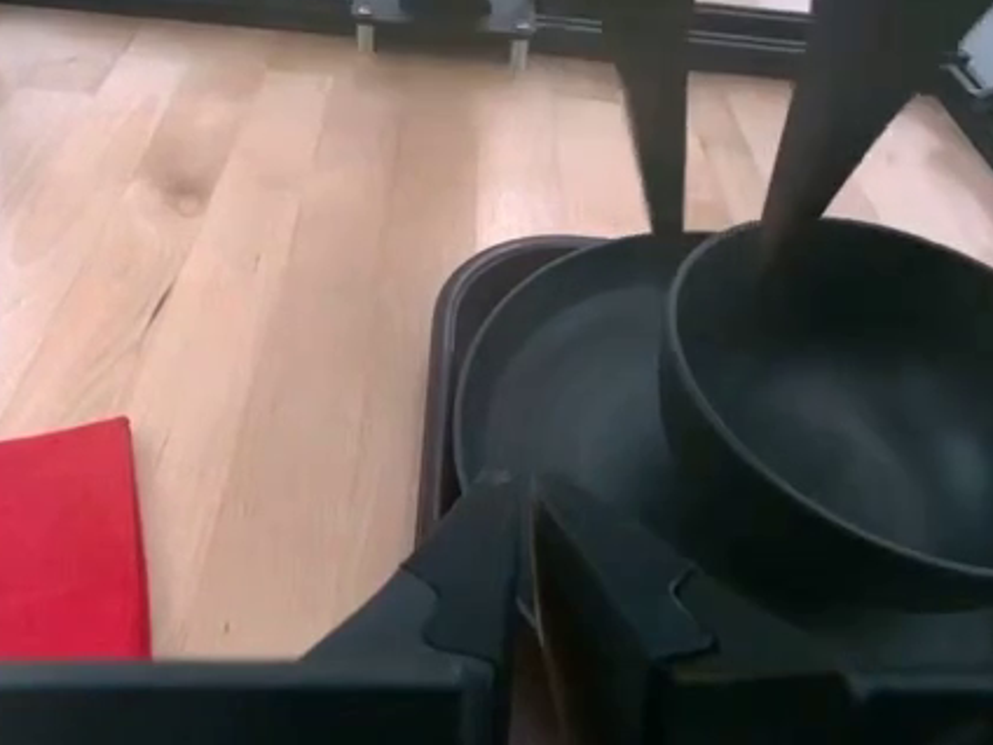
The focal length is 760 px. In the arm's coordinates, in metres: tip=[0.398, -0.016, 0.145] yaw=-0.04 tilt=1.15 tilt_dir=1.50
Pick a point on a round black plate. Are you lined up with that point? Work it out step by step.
Round black plate: at (558, 387)
Spot straight below the gripper: below the picture
Error right in the picture ≈ 0.042 m
Error up in the picture ≈ 0.165 m
Picture right, in the arm's axes = (cos(yaw), sin(yaw)) = (cos(-0.04), sin(-0.04)) = (0.999, -0.040)
Picture up, in the arm's axes = (-sin(yaw), cos(yaw)) = (0.040, 0.999)
Move = error right * picture right + error up * picture up = 0.042 * (0.999, -0.040) + 0.165 * (0.040, 0.999) = (0.049, 0.163) m
New position = tip + move = (0.398, -0.016) + (0.049, 0.163) = (0.447, 0.147) m
Distance to move = sqrt(0.049^2 + 0.163^2) = 0.170 m
Lined up (within 0.02 m)? 0.170 >= 0.02, so no
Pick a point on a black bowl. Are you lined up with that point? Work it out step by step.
Black bowl: at (909, 422)
Spot straight below the gripper: below the picture
Error right in the picture ≈ 0.177 m
Error up in the picture ≈ 0.140 m
Picture right, in the arm's axes = (cos(yaw), sin(yaw)) = (cos(-0.04), sin(-0.04)) = (0.999, -0.040)
Picture up, in the arm's axes = (-sin(yaw), cos(yaw)) = (0.040, 0.999)
Move = error right * picture right + error up * picture up = 0.177 * (0.999, -0.040) + 0.140 * (0.040, 0.999) = (0.182, 0.133) m
New position = tip + move = (0.398, -0.016) + (0.182, 0.133) = (0.580, 0.117) m
Distance to move = sqrt(0.182^2 + 0.133^2) = 0.225 m
Lined up (within 0.02 m)? 0.225 >= 0.02, so no
